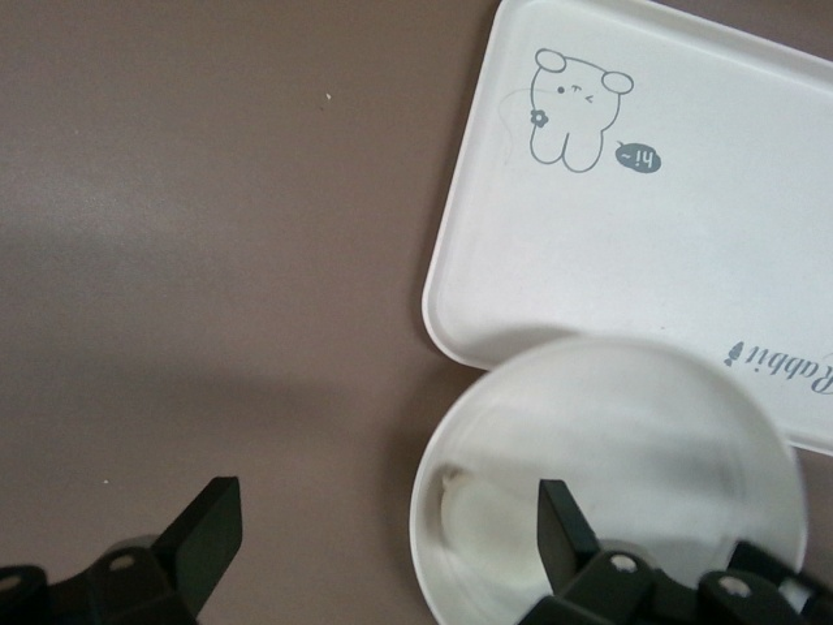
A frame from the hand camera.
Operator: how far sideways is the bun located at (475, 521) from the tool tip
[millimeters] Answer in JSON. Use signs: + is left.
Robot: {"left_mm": -41}
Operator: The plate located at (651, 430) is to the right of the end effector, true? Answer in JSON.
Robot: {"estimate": true}
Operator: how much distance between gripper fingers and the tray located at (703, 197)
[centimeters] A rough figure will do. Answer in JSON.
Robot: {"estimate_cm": 26}
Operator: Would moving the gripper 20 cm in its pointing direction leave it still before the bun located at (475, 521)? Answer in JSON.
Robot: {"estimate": false}
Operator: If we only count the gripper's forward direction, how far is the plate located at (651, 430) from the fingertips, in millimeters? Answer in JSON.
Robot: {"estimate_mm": 127}
